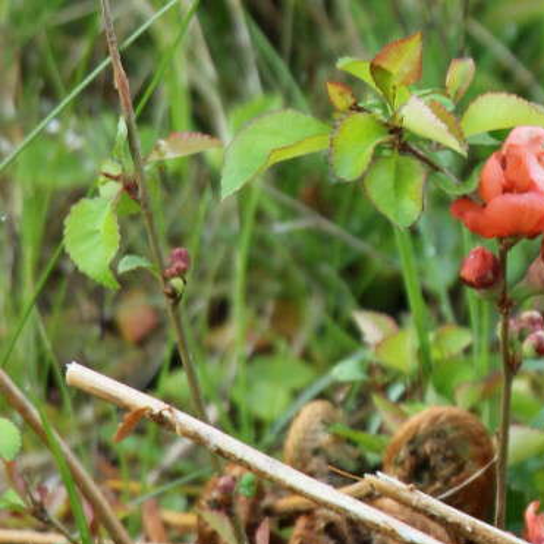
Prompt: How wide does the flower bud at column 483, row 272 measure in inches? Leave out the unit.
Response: 0.5

